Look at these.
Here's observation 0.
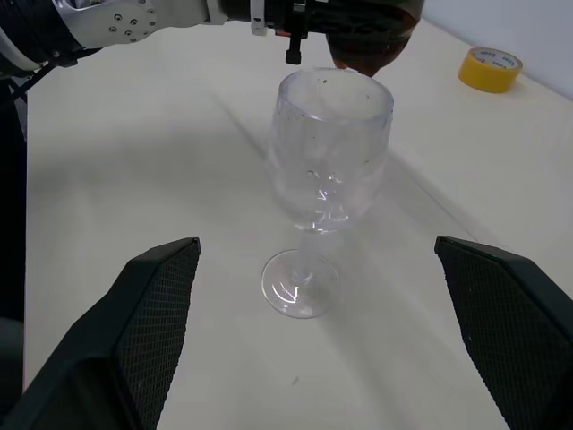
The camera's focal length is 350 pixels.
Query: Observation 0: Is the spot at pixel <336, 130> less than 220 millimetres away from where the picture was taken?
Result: yep
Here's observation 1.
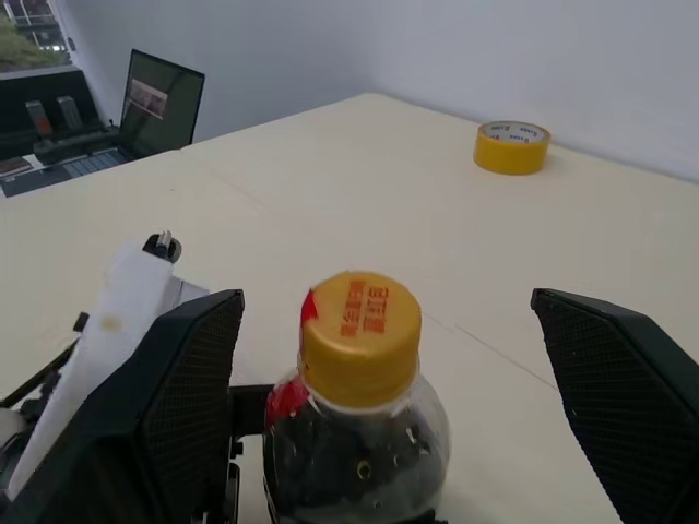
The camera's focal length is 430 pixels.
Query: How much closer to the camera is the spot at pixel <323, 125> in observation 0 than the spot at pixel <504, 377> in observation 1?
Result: 104 millimetres
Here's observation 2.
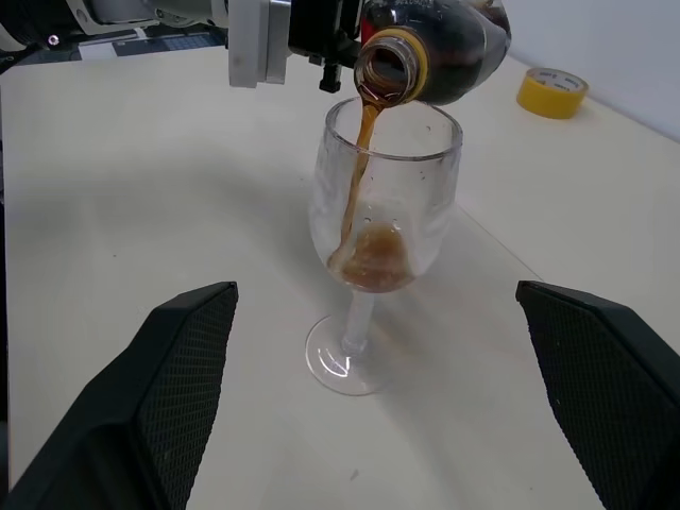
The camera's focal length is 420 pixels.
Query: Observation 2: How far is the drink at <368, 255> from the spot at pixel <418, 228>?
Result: approximately 27 millimetres
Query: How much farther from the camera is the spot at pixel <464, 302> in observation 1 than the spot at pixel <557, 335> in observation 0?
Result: 272 millimetres
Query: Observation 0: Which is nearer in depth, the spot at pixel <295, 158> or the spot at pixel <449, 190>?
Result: the spot at pixel <295, 158>
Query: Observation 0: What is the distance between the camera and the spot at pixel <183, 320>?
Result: approximately 88 millimetres
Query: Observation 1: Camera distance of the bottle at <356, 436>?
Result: approximately 102 millimetres
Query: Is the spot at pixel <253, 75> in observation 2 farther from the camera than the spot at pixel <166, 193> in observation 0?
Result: nope
